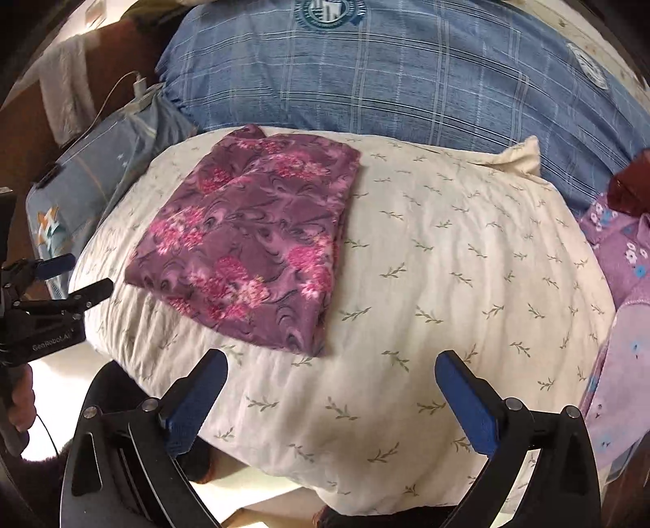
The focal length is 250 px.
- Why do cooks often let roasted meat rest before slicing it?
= Resting helps the meat hold on to its juices when it is cut.
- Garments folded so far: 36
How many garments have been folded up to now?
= So far, 36 garments have been folded.
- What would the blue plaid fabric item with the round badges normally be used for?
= It looks like bedding or clothing, so it would normally be used to cover a bed or be worn.
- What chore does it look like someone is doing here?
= Folding laundry
- What distance is the blue plaid bedding near (407, 81) from the camera at in cm? Just the number.
= 35.2
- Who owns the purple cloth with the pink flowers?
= Can't tell from the photo
